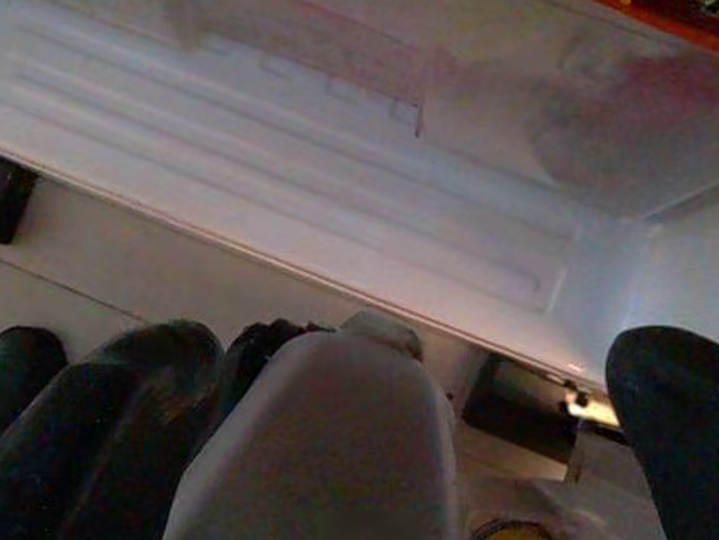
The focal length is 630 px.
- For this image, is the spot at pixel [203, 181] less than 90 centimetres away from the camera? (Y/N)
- Y.
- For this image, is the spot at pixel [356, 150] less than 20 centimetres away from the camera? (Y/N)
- N.
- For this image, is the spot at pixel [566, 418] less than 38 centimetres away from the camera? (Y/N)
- N.
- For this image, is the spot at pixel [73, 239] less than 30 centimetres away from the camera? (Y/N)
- N.
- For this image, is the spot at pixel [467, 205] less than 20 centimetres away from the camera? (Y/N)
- N.
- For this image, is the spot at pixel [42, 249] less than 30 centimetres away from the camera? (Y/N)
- N.
